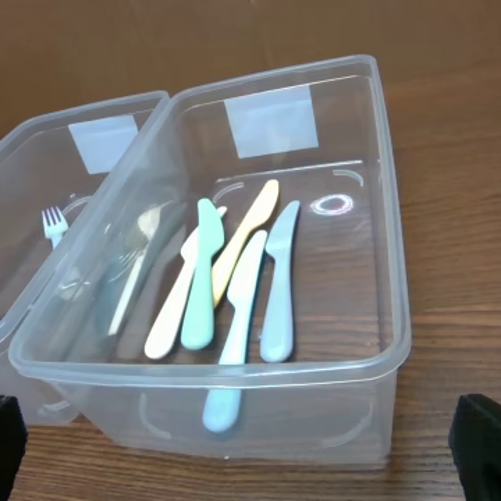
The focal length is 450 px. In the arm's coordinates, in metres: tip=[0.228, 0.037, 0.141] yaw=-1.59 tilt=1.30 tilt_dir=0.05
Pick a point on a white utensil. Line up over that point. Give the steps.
White utensil: pixel (223, 401)
Spot straight below the gripper: below the picture
Gap right in the picture ~ -0.026 m
Gap up in the picture ~ 0.055 m
Picture right, in the arm's axes = (cos(yaw), sin(yaw)) = (cos(-1.59), sin(-1.59)) = (-0.019, -1.000)
Picture up, in the arm's axes = (-sin(yaw), cos(yaw)) = (1.000, -0.019)
Move = gap right * picture right + gap up * picture up = -0.026 * (-0.019, -1.000) + 0.055 * (1.000, -0.019) = (0.055, 0.025) m
Goal = tip + move = (0.228, 0.037) + (0.055, 0.025) = (0.283, 0.062) m
Distance to move = sqrt(0.055**2 + 0.025**2) = 0.060 m
Lined up to begin with (within 0.02 m)? 0.060 >= 0.02, so no
